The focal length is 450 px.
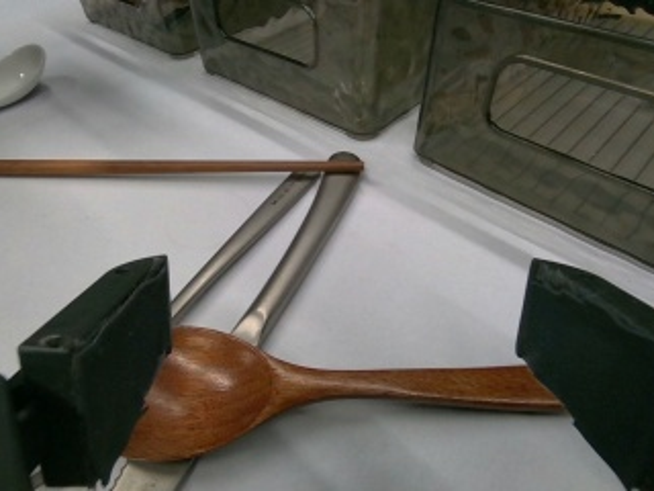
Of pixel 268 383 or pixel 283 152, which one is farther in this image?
pixel 283 152

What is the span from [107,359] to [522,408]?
12.0 centimetres

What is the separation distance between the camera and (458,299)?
0.168 m

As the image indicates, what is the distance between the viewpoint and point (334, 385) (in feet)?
0.432

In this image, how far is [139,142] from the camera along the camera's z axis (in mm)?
250

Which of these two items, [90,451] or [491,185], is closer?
[90,451]

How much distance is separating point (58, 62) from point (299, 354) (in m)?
0.325

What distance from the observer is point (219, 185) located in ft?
0.720

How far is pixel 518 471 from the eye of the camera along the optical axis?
0.416 ft

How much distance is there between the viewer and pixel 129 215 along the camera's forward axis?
207 millimetres

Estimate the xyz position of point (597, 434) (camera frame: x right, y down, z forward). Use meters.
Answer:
(0.042, 0.029, 0.071)

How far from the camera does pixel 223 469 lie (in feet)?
0.423

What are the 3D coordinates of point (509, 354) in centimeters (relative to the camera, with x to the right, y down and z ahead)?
(6.1, 3.6, 15.2)

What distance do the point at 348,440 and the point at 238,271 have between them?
0.260 feet

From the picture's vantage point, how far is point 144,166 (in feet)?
0.742

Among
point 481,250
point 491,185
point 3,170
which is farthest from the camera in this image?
point 3,170

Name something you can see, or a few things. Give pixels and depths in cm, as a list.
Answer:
- wooden spoon [276,387]: 13.0 cm

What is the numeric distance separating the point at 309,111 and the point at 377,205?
8.3 centimetres
